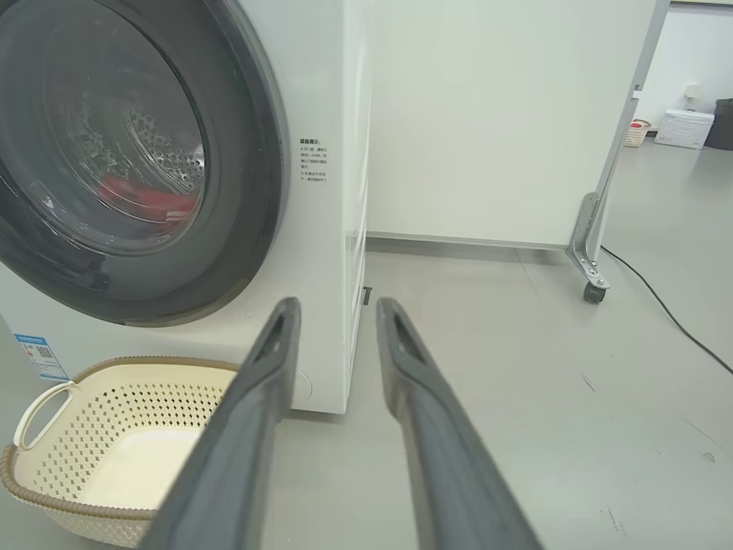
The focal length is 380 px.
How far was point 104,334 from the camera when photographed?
536mm

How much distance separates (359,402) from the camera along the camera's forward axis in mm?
655

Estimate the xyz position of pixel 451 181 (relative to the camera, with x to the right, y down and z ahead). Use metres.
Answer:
(0.218, -0.243, 1.022)

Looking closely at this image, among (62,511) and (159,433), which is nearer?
(62,511)

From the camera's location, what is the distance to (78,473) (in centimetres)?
45.3

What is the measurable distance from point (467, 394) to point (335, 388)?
26.1 centimetres

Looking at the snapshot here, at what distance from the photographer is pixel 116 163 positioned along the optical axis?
477mm

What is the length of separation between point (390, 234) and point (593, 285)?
1.709 ft

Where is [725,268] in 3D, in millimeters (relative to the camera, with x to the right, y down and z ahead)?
(1049, -17, 1168)

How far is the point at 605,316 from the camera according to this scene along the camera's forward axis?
0.92 metres

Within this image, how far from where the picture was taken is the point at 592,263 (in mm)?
1059

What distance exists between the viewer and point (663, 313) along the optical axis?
942 millimetres

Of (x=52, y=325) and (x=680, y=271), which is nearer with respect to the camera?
(x=52, y=325)

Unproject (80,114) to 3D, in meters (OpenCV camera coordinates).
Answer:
(-0.366, -0.208, 0.445)

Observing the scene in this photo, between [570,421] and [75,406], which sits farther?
[570,421]

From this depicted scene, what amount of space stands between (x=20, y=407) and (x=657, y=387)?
1.18 metres

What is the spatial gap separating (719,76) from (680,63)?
262 millimetres

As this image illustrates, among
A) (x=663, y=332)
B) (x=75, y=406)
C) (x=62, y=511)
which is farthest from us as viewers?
(x=663, y=332)

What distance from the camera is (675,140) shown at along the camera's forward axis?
109.66 inches

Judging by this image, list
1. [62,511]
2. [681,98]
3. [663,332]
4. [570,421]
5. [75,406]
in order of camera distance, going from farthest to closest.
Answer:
[681,98], [663,332], [570,421], [75,406], [62,511]

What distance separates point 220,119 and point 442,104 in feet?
2.30

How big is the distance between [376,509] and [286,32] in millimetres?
569

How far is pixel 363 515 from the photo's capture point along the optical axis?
479mm
